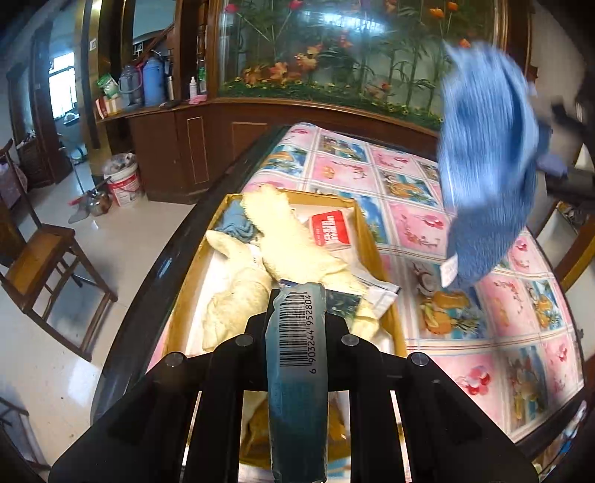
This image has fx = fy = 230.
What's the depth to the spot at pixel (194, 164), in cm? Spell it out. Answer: one hundred thirty-eight centimetres
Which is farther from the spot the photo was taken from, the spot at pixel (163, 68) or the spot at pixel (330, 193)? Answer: the spot at pixel (163, 68)
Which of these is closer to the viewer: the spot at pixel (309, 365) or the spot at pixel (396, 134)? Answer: the spot at pixel (309, 365)
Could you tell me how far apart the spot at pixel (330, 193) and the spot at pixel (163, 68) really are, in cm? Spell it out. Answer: one hundred fifty centimetres
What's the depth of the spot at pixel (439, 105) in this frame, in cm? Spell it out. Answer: one hundred five centimetres
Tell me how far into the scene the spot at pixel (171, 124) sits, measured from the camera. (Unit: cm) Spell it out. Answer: one hundred twelve centimetres
